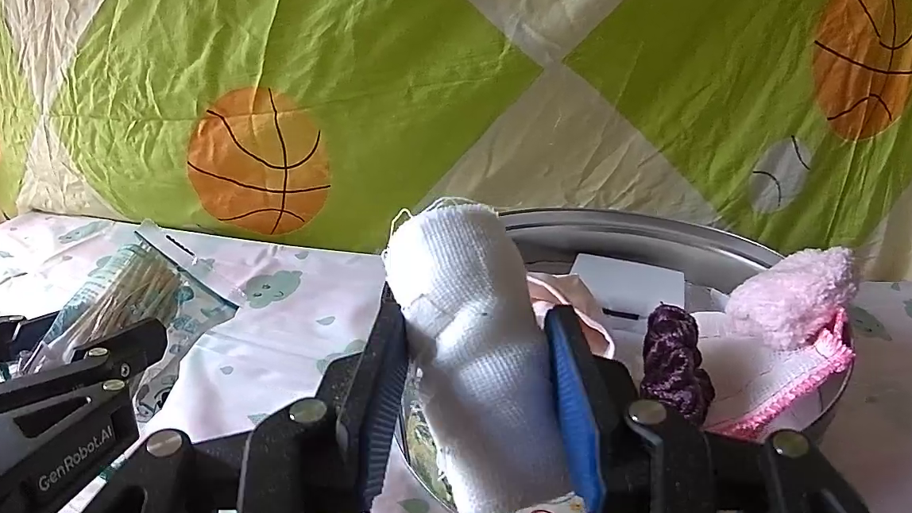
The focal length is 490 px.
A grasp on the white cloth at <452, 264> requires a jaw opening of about 0.03 m.
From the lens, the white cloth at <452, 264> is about 0.12 m away.
